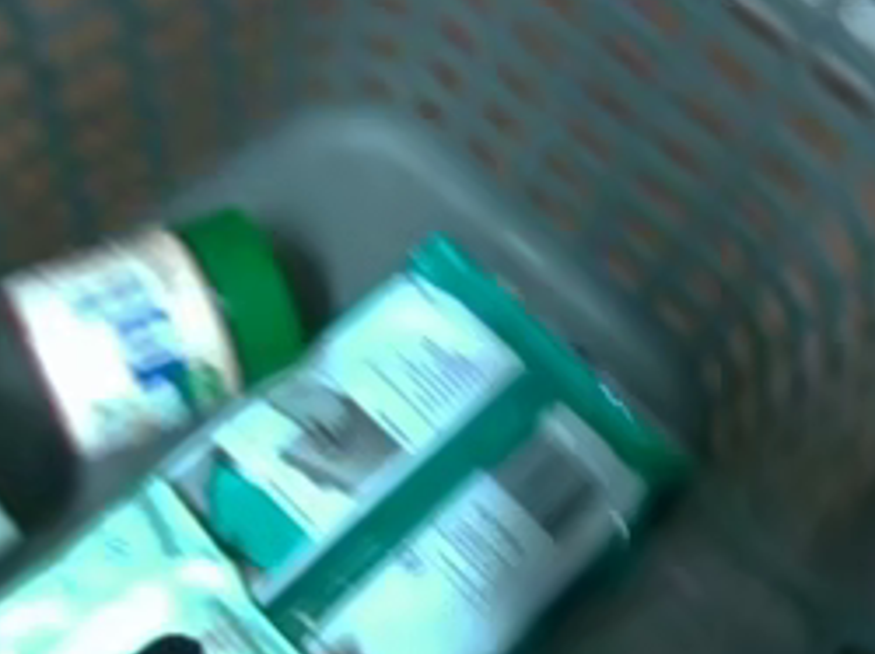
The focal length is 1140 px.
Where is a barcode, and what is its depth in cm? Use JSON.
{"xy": [547, 477], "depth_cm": 42.7}
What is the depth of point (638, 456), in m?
0.440
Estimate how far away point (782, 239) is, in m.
0.397
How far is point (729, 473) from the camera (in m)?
0.395
